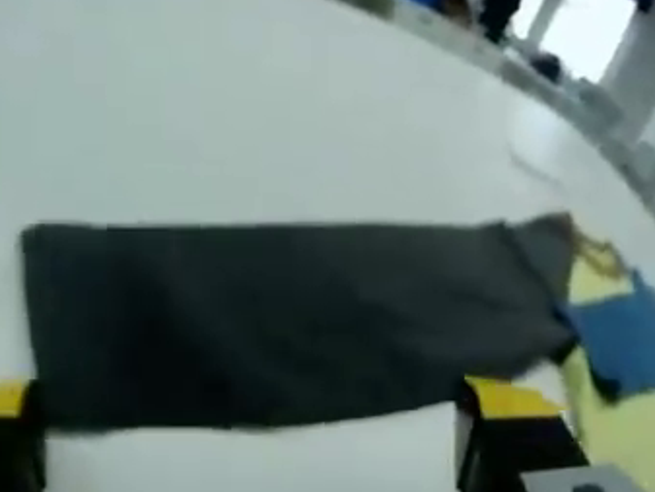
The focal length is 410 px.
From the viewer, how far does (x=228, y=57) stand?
1.199ft

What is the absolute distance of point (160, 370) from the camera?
0.438 ft

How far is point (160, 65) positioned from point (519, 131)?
631 mm

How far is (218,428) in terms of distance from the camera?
0.439 ft

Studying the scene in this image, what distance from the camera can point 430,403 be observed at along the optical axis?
7.17 inches

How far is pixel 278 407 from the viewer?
14.8 cm

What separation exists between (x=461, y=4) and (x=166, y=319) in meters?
2.669

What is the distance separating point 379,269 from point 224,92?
0.634ft

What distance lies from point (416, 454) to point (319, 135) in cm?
24.3

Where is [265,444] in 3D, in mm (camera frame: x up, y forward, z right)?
(-73, 138, -20)

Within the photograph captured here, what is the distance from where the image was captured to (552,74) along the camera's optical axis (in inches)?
104.30

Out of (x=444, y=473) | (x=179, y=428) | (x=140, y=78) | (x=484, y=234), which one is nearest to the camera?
(x=179, y=428)

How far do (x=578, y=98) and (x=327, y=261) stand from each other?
2.668 m

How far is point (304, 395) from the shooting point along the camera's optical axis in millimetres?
156

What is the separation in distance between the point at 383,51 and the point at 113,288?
643 mm

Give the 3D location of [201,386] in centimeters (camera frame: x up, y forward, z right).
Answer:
(-5.1, 13.8, -4.3)

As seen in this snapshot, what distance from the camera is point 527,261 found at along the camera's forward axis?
315 mm

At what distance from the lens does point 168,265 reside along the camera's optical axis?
16.7cm

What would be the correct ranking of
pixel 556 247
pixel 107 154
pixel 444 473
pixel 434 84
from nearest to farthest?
pixel 444 473, pixel 107 154, pixel 556 247, pixel 434 84

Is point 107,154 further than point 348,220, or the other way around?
point 348,220

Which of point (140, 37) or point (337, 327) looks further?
point (140, 37)

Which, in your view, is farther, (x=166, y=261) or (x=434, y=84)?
(x=434, y=84)

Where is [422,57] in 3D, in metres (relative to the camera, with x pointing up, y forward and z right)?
(0.370, 0.760, 0.206)
